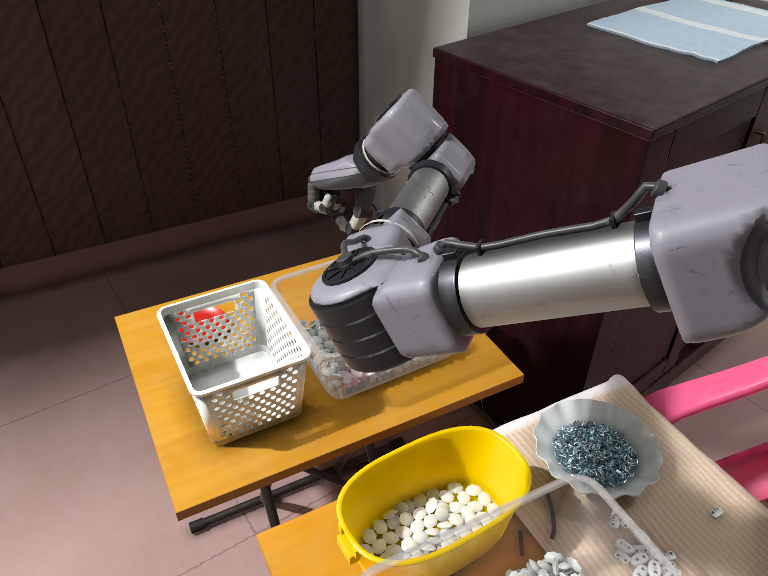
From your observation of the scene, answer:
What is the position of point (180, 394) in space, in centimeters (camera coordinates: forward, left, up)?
(101.2, 30.7, -16.1)

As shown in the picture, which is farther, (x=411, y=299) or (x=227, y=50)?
(x=227, y=50)

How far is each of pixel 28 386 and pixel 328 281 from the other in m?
1.48

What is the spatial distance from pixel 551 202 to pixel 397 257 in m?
0.75

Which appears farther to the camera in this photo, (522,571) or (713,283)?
(522,571)

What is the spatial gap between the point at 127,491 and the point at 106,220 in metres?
0.90

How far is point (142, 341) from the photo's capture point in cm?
110.5

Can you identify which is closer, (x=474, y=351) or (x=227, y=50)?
(x=474, y=351)

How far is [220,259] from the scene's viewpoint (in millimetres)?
2196

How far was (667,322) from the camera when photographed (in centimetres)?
153.9

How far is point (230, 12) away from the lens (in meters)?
1.88

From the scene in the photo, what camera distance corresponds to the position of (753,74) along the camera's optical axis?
121.4 centimetres

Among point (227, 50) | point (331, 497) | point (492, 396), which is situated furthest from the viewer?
point (227, 50)

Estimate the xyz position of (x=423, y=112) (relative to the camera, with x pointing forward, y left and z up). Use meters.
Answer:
(0.799, -0.047, 0.209)

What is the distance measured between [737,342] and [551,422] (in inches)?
47.90

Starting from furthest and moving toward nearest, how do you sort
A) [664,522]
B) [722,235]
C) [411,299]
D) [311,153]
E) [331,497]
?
[311,153]
[331,497]
[664,522]
[411,299]
[722,235]

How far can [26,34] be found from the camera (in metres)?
1.68

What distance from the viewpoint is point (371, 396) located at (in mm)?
1012

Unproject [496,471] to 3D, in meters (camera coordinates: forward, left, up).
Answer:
(0.849, -0.142, -0.232)

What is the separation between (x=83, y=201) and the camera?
1978 millimetres

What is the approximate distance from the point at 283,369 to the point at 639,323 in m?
0.86

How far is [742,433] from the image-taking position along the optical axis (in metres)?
1.63

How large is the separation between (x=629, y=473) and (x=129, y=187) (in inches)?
65.54
